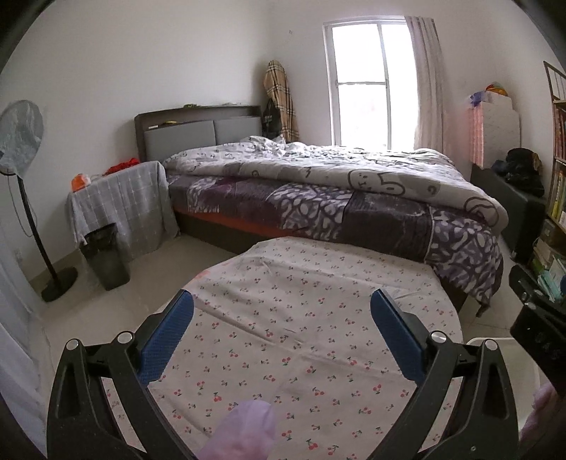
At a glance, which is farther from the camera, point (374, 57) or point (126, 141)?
point (374, 57)

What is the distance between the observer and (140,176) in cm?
108.2

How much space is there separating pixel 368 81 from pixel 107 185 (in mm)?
2749

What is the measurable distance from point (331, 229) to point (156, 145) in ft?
4.908

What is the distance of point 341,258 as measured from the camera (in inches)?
21.17

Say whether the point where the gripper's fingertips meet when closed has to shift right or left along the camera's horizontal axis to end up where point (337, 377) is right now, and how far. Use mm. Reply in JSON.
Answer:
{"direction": "right", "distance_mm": 82}

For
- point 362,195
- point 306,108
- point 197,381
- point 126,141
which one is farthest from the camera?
point 306,108

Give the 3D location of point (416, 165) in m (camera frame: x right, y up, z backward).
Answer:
(0.748, 0.371, -1.020)

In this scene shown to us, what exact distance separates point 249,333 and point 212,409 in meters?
0.162

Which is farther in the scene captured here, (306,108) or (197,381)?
(306,108)

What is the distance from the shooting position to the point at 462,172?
1745 mm

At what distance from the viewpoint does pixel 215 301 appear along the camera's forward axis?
0.434 meters

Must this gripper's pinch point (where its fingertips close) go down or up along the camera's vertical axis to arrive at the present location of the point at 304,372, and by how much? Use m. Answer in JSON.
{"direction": "down", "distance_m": 0.182}

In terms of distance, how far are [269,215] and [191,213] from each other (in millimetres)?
572

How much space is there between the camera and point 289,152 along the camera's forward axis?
1.604m

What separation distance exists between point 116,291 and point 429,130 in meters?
2.949

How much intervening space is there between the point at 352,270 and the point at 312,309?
5.75 inches

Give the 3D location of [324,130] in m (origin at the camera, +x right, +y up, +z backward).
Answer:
(0.525, 1.301, -2.546)

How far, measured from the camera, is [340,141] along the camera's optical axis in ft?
8.348

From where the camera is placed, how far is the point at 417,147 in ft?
6.417

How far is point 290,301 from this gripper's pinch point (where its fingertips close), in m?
0.316

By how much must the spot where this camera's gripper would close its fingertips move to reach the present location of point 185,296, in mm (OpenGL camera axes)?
(-52, 0, 25)

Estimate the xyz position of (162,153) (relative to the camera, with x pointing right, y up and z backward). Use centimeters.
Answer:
(-94.8, 61.6, -144.7)

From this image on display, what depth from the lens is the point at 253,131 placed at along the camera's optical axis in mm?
2243

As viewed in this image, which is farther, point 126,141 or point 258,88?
point 258,88

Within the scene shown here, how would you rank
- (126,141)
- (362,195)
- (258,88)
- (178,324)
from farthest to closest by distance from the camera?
(258,88) > (126,141) > (362,195) > (178,324)

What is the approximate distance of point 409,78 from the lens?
1.700 m
